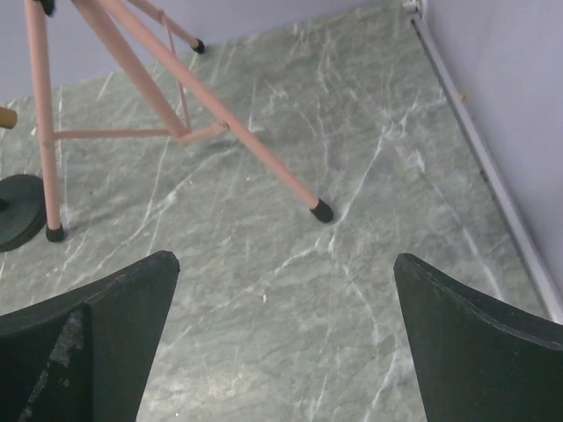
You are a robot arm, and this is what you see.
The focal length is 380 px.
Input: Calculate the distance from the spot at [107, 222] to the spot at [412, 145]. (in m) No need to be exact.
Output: approx. 0.39 m
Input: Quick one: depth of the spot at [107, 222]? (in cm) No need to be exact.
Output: approx. 50 cm
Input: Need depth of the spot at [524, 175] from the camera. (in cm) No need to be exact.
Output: approx. 40 cm
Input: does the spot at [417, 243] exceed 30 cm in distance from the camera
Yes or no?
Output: yes
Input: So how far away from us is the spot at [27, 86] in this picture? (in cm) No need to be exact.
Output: approx. 65 cm
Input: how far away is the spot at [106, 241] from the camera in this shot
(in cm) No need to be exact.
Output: approx. 48 cm
